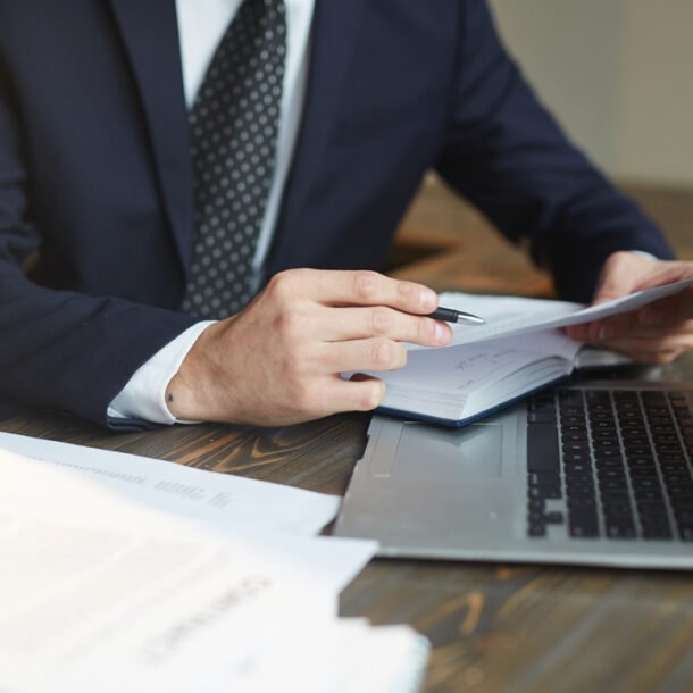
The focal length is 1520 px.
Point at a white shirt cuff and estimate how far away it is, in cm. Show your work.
Pixel: (156, 382)
Endpoints: (128, 417), (206, 320)
Size in pixels = √((206 - 128)² + (417 - 320)²) = 124 px
Real size ≈ 9.2 cm
Distance = focal length · real size / size in pixels = 1520 · 9.2 / 124 = 112.8 cm
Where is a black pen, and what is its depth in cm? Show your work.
Pixel: (456, 316)
Endpoints: (430, 312), (485, 320)
Size in pixels = √((485 - 430)² + (320 - 312)²) = 56 px
Real size ≈ 4.1 cm
Distance = focal length · real size / size in pixels = 1520 · 4.1 / 56 = 111.3 cm
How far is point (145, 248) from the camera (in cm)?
150.7
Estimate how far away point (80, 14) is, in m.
1.428
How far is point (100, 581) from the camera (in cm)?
84.9
